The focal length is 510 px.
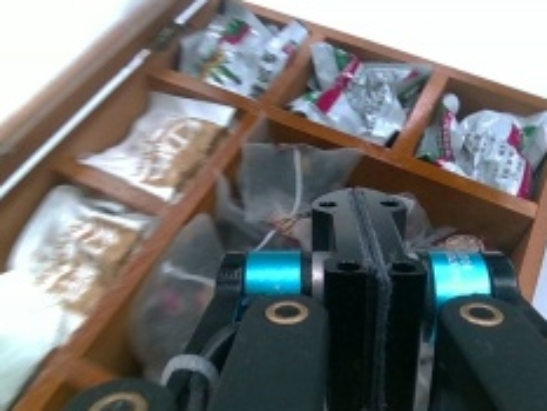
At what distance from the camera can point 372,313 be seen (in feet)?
0.278

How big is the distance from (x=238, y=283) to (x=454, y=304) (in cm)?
3.8

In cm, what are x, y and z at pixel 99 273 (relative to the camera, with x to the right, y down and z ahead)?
(-6.3, 2.5, 19.1)

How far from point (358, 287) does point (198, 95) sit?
172 millimetres

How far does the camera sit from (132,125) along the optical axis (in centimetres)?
24.4

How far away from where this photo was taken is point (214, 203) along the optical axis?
202mm

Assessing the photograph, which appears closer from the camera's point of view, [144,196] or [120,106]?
[144,196]

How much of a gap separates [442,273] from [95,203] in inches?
6.33

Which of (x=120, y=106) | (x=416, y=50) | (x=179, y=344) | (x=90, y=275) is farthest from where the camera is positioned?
(x=416, y=50)

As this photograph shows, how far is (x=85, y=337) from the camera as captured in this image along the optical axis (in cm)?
16.8

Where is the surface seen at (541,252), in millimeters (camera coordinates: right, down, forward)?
(98, 17, 180)

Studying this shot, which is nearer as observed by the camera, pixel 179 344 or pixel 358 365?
pixel 358 365

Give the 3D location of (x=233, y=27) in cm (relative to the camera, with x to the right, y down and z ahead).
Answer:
(-2.0, -9.2, 26.9)

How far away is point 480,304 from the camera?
2.91 inches

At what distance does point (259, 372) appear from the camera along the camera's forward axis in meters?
0.061

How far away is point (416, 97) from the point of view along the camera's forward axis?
240 millimetres

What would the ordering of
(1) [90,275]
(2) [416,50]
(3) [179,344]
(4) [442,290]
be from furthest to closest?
(2) [416,50], (1) [90,275], (3) [179,344], (4) [442,290]

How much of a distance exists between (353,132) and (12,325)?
0.496 feet

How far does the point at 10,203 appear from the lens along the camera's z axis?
7.93 inches

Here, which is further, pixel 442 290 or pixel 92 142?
pixel 92 142

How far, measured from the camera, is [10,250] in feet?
0.665

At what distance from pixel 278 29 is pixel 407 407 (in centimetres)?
21.7

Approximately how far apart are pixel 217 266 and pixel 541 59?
0.878 ft
